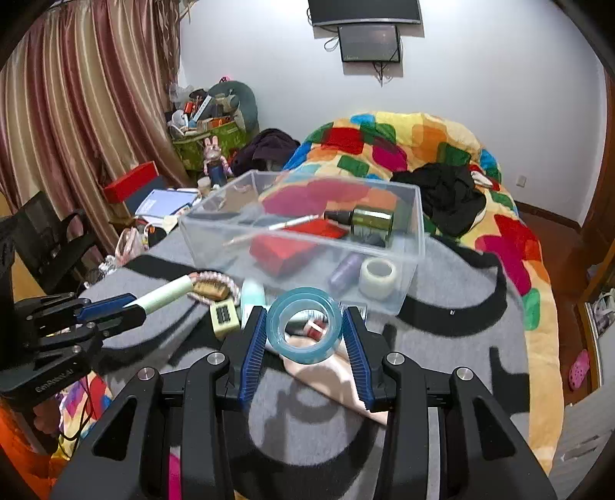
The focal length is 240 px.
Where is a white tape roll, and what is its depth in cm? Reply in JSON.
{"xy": [379, 273], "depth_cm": 19.0}
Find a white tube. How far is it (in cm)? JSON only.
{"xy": [169, 292], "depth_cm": 17.8}
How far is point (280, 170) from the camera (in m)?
0.99
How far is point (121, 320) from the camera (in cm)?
13.2
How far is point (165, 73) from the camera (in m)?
1.38
